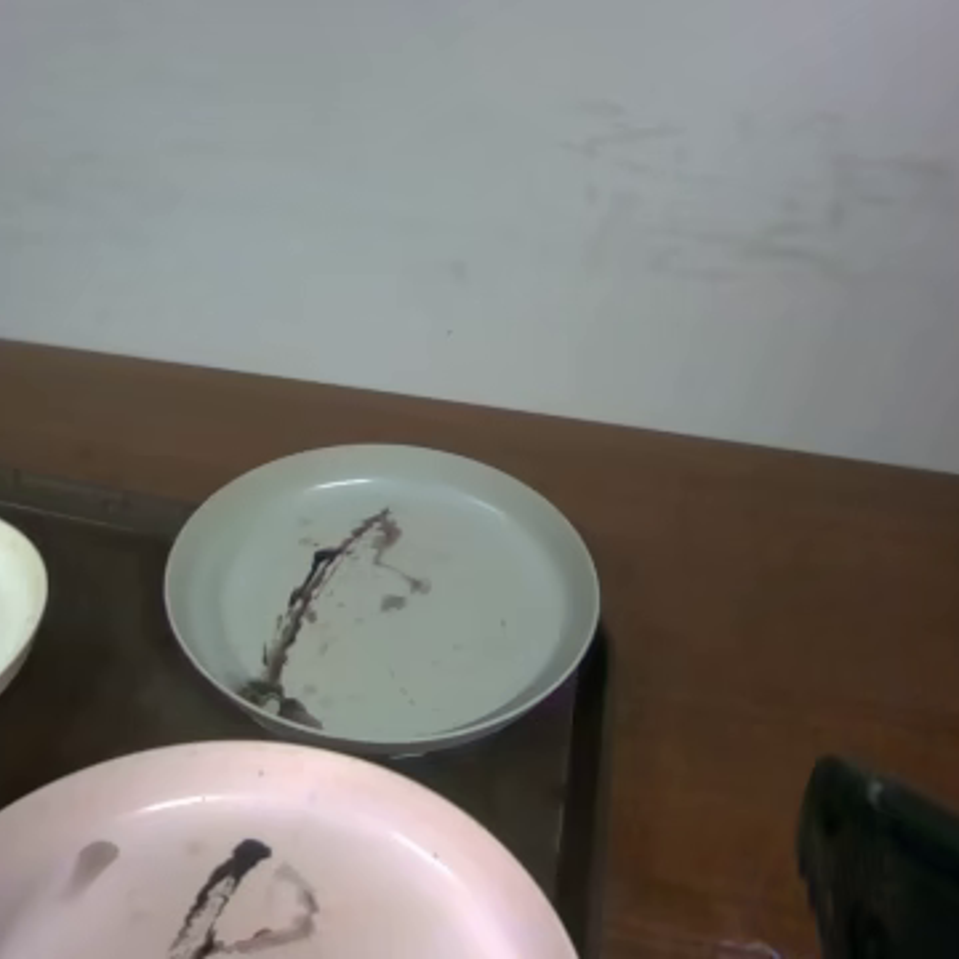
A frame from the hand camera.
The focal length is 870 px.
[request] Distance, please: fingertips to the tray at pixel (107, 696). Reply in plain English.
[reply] 27.4 centimetres away.
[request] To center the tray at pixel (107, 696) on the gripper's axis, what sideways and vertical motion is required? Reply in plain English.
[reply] The in-plane displacement from the gripper axis to the tray at pixel (107, 696) amounts to 11.0 centimetres to the left and 15.0 centimetres down.
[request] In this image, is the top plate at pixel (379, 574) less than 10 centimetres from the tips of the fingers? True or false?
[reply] false
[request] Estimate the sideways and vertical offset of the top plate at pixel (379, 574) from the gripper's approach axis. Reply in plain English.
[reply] Move 0.3 centimetres to the left and 14.0 centimetres down.
